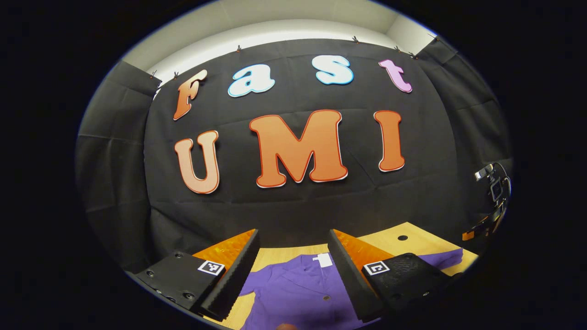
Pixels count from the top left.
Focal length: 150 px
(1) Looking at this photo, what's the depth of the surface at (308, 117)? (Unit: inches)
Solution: around 22.3 inches
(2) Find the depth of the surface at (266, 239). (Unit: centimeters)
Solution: around 68.1 centimeters
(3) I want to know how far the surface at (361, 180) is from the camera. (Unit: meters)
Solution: around 0.593 meters
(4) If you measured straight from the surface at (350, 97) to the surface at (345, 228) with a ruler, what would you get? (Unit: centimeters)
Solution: around 70.6 centimeters
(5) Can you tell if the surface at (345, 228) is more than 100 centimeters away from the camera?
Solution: no
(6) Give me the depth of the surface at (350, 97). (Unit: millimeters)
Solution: around 540 millimeters
